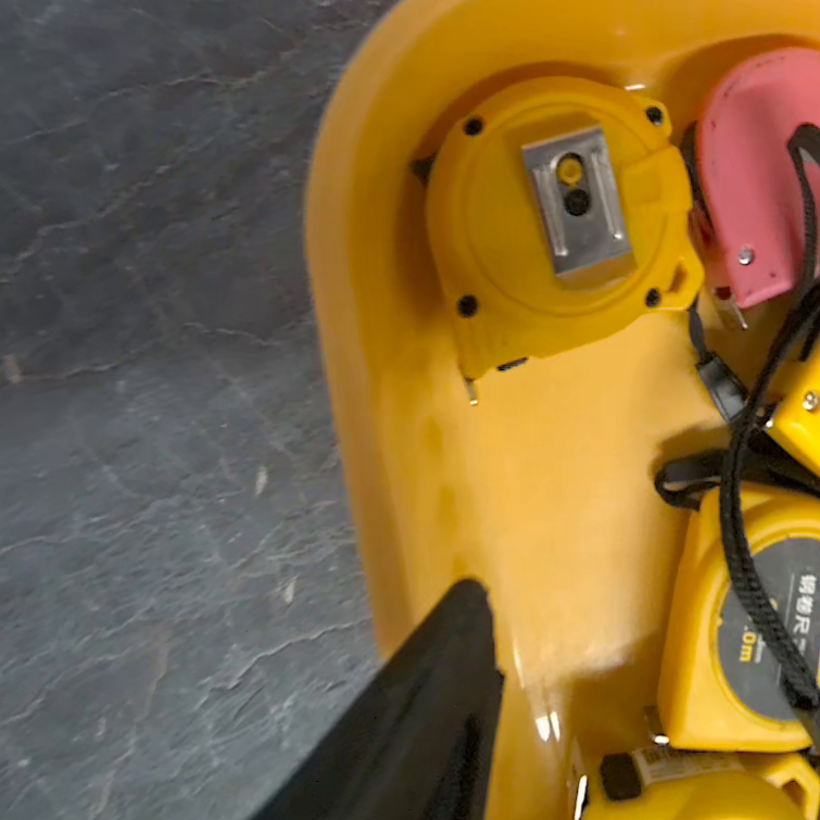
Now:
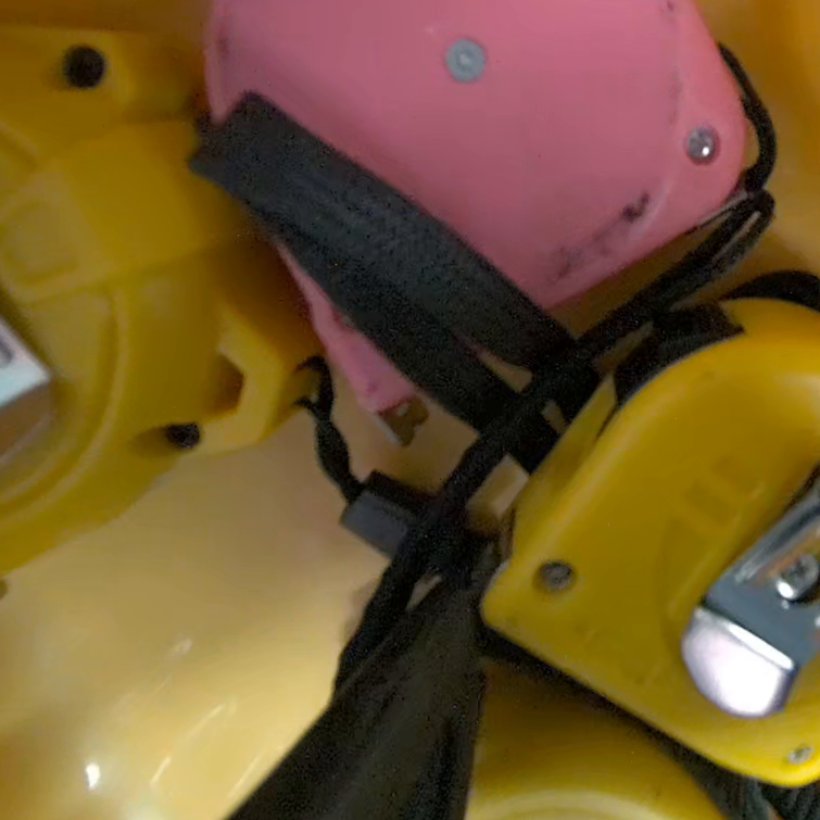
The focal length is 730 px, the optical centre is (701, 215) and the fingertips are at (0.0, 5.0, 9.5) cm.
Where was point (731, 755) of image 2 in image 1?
out of view
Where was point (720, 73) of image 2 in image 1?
out of view
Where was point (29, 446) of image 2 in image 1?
[615, 283]
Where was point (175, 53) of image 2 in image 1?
[671, 120]
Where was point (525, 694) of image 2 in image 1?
[774, 477]
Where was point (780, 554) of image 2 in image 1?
out of view
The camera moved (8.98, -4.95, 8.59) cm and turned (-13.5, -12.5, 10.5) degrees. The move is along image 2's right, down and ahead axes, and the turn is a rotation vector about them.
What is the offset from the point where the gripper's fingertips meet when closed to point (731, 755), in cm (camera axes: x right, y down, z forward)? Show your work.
Same point in image 1: out of view, so can't triangulate
Depth by eye: about 9.4 cm
Right of the camera: about 0.4 cm
Down from the camera: about 6.5 cm
From the fingertips = (right, down, depth) - fingertips = (0.4, 6.5, 9.4) - (0.0, 5.0, 9.5) = (0.4, 1.5, -0.1) cm
Between the fingers? maybe
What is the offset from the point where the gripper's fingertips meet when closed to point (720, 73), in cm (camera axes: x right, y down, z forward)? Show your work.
Same point in image 1: out of view, so can't triangulate
Depth by eye: about 9.1 cm
Right of the camera = (x - centre x) * depth / focal length = (720 - 701) * 9.1 / 730 = 0.2 cm
Down from the camera = (y - centre y) * depth / focal length = (73 - 215) * 9.1 / 730 = -1.8 cm
From the fingertips = (right, down, depth) - fingertips = (0.2, -1.8, 9.1) - (0.0, 5.0, 9.5) = (0.2, -6.8, -0.4) cm
Between the fingers? no
